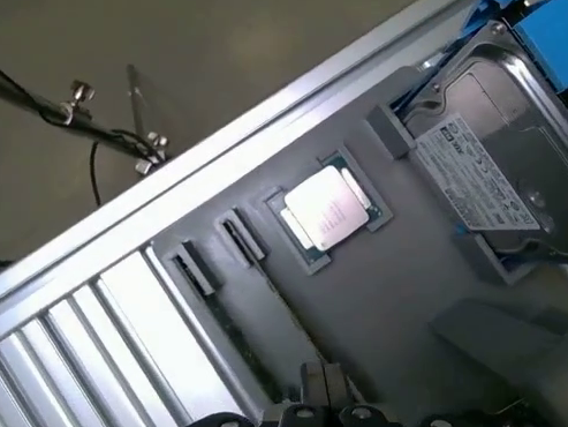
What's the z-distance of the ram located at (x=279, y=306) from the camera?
It's roughly 11.2 in from the lens.
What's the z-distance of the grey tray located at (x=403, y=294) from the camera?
It's roughly 11.2 in from the lens.
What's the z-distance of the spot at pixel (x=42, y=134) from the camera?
It's roughly 45.7 in from the lens.
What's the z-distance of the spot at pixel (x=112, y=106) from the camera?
It's roughly 45.4 in from the lens.
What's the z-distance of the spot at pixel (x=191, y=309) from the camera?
It's roughly 11.4 in from the lens.
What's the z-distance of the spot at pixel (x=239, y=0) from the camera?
It's roughly 46.0 in from the lens.
